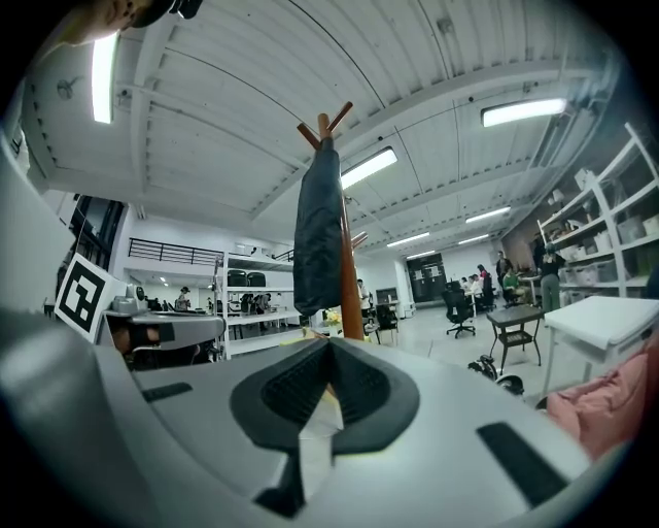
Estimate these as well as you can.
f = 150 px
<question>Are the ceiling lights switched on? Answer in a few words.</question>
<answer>Yes, they are on.</answer>
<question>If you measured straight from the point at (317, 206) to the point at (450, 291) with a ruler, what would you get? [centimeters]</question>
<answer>About 334.8 cm, straight-line.</answer>
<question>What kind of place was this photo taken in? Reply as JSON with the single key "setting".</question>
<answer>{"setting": "large indoor workspace"}</answer>
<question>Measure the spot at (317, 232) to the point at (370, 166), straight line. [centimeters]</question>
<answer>About 162.9 cm apart.</answer>
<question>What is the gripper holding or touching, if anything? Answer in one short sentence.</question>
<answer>The gripper doesn't appear to be clearly holding anything.</answer>
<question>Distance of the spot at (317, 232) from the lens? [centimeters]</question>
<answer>Depth: 18.9 cm.</answer>
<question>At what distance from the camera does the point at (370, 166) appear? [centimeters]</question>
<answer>Its depth is about 143.3 cm.</answer>
